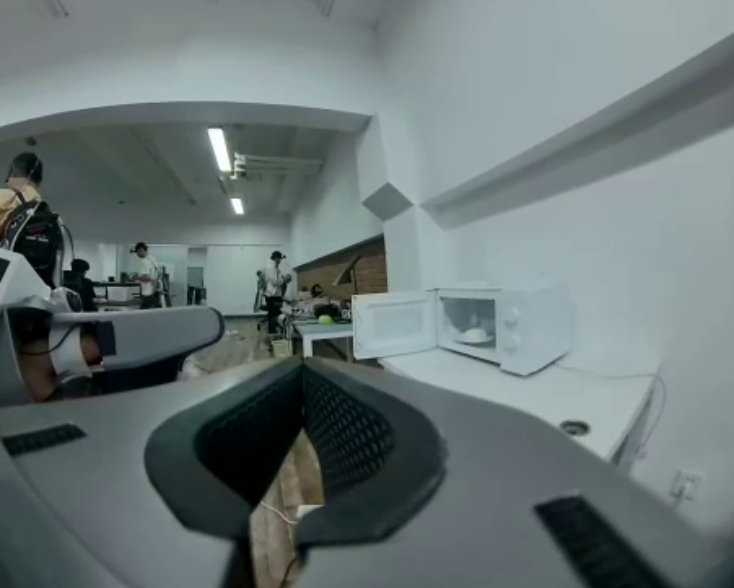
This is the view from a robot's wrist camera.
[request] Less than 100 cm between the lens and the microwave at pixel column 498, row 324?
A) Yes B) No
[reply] A) Yes
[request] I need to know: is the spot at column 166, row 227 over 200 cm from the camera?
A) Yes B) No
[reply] A) Yes
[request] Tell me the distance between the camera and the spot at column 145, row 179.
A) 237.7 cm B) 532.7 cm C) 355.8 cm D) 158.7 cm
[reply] C) 355.8 cm
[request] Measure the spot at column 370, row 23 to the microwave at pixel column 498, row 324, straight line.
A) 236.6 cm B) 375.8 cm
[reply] A) 236.6 cm
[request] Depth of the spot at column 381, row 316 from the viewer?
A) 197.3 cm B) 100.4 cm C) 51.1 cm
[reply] B) 100.4 cm
